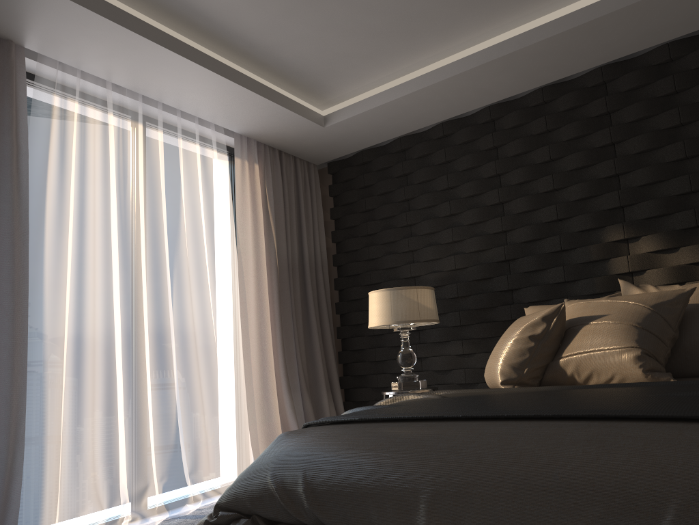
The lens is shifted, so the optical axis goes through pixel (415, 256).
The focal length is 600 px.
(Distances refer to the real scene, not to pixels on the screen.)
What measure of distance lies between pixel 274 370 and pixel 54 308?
164 cm

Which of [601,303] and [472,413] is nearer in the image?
[472,413]

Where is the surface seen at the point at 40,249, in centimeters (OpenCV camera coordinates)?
(-188, -4, 301)

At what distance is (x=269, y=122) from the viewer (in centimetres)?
421

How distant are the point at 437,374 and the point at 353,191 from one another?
65.0 inches

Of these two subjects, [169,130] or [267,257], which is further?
[267,257]

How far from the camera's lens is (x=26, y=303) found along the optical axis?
2.85 m

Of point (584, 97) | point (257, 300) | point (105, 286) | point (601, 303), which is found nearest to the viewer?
point (601, 303)

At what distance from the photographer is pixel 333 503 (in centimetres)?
184

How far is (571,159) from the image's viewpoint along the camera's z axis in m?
3.80

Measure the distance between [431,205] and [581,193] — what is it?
3.79 ft

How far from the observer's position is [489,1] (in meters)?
3.28

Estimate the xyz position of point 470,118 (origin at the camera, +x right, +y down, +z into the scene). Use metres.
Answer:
(0.40, -0.99, 4.33)

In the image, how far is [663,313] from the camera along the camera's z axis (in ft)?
8.43

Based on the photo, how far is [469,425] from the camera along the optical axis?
71.8 inches

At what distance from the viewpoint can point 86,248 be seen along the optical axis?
126 inches

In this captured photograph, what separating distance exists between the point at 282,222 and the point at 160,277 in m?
1.20

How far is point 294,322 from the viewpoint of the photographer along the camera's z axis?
14.9ft

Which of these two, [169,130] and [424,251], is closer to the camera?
[169,130]

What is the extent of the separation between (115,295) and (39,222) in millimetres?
526

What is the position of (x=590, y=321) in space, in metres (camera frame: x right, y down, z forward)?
(0.77, 0.29, 2.65)

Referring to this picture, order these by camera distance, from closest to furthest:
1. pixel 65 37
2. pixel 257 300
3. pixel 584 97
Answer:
pixel 65 37
pixel 584 97
pixel 257 300

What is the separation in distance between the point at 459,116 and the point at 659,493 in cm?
351
